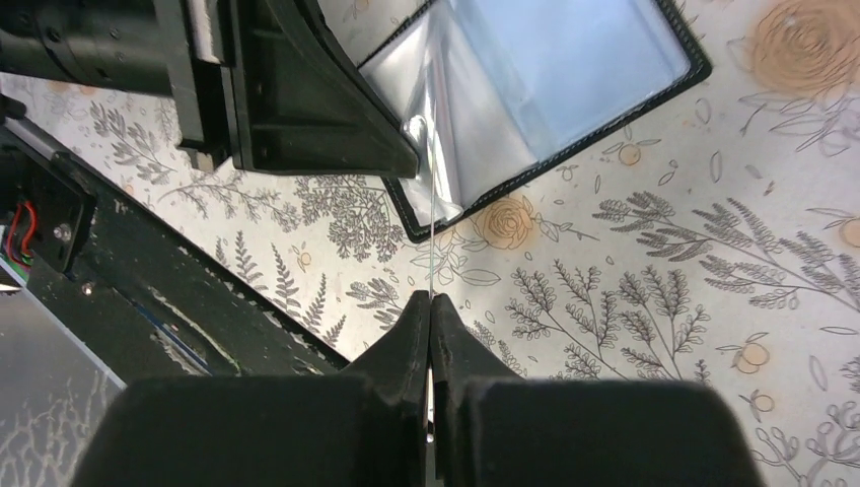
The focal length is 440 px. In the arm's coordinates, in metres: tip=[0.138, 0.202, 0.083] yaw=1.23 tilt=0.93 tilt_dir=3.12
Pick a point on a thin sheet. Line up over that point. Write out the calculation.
Thin sheet: at (431, 233)
Spot straight below the gripper: (496, 283)
Gap right in the image: about -0.036 m
Gap up in the image: about 0.026 m
Image right, in the arm's axes = (cos(yaw), sin(yaw)) = (cos(1.23), sin(1.23)) = (0.334, 0.942)
Image up, in the arm's axes = (-sin(yaw), cos(yaw)) = (-0.942, 0.334)
Move = gap right * image right + gap up * image up = -0.036 * (0.334, 0.942) + 0.026 * (-0.942, 0.334) = (-0.037, -0.025) m
New position = tip + move = (0.138, 0.202) + (-0.037, -0.025) = (0.101, 0.177) m
Length of the move = sqrt((-0.037)^2 + (-0.025)^2) = 0.045 m
Already lined up (within 0.02 m)? 0.045 >= 0.02, so no
